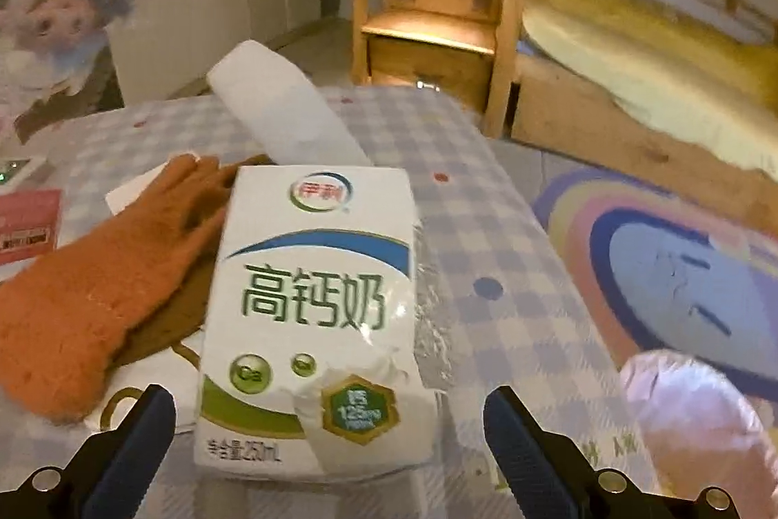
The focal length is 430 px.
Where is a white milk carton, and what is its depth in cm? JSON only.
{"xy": [316, 305], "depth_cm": 12.7}
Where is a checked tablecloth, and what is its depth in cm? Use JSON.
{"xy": [496, 250], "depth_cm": 21.5}
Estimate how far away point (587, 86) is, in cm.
93.7
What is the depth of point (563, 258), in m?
0.82
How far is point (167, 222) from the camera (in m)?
0.18
